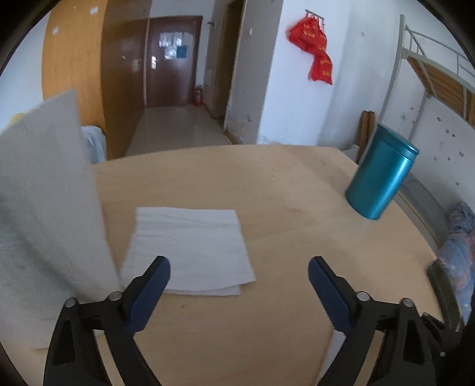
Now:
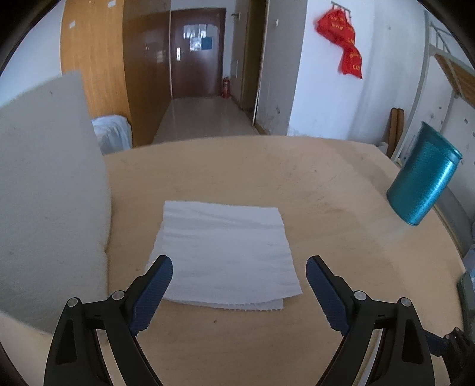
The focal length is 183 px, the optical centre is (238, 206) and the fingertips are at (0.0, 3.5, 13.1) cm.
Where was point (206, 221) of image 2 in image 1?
[172, 223]
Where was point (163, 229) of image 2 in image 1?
[136, 231]
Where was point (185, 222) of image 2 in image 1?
[155, 225]
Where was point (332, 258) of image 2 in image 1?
[290, 251]
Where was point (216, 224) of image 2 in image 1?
[181, 225]
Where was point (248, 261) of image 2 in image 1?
[208, 255]
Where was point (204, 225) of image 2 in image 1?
[171, 227]
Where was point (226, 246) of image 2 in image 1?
[190, 243]
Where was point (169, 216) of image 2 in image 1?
[141, 220]
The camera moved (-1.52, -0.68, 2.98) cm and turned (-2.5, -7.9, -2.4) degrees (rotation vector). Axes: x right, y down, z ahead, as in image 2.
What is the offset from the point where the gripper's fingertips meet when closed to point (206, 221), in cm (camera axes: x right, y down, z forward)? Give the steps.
Same point in image 1: (172, 223)
Lens distortion: small
Corrected for the turn = (172, 223) rotated by (2.5, 7.9, 2.4) degrees = (199, 212)
Parallax in y = 212 - 221 = -9 px, too small to triangulate
Estimated depth ≈ 17.5 cm
Right of the camera = (x - centre x) · depth / focal length = (206 - 238) · 17.5 / 183 = -3.1 cm
Down from the camera = (y - centre y) · depth / focal length = (221 - 206) · 17.5 / 183 = 1.4 cm
From the fingertips = (right, down, depth) - fingertips = (-3.1, 1.4, 17.5) - (0.0, 3.5, 13.1) = (-3.1, -2.1, 4.4) cm
Is that point where the fingertips would close? no
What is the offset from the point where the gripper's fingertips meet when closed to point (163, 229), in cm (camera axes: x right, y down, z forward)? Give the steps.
Same point in image 1: (136, 231)
Lens distortion: too large to triangulate
Estimated depth ≈ 16.5 cm
Right of the camera ≈ -7.2 cm
Down from the camera ≈ 2.2 cm
From the fingertips = (right, down, depth) - fingertips = (-7.2, 2.2, 16.5) - (0.0, 3.5, 13.1) = (-7.2, -1.3, 3.4) cm
Is that point where the fingertips would close? no
